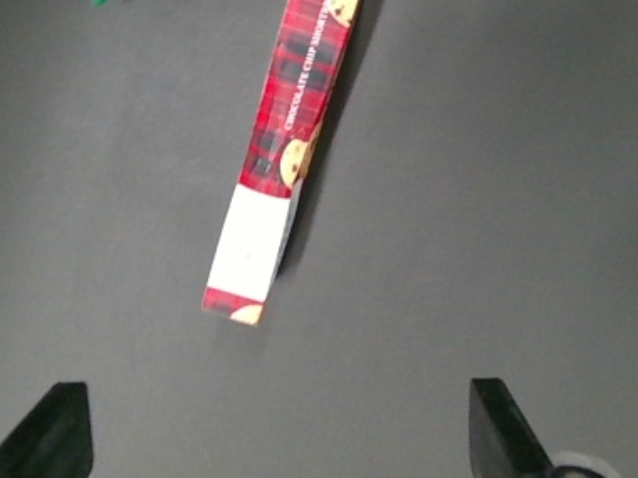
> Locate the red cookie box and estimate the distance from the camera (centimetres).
(286, 140), 40 centimeters
